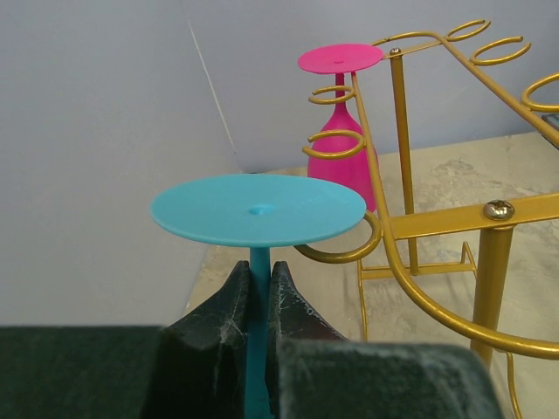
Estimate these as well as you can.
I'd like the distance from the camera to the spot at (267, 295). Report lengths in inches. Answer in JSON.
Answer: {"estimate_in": 4.6}
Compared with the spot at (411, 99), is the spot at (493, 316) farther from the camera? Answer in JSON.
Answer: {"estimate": false}
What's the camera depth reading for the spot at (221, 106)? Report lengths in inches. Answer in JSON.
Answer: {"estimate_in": 32.9}
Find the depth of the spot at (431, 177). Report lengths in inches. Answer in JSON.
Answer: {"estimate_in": 27.4}
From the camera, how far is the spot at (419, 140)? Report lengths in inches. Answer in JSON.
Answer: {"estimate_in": 32.5}
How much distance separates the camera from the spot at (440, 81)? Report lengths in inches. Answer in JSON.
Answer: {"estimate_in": 29.0}
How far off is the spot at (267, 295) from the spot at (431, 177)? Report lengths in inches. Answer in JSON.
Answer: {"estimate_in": 26.1}
